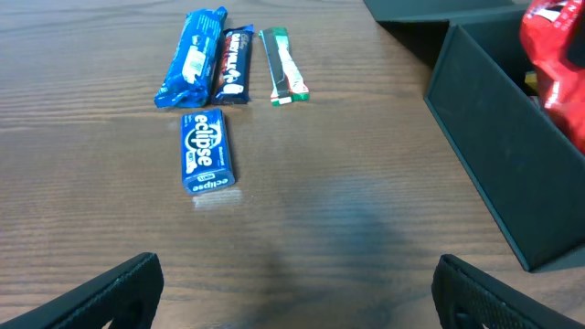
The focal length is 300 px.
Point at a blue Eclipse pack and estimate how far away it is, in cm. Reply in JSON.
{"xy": [206, 161], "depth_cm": 23.7}
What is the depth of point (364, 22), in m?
0.40
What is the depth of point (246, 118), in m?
0.30
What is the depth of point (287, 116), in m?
0.30
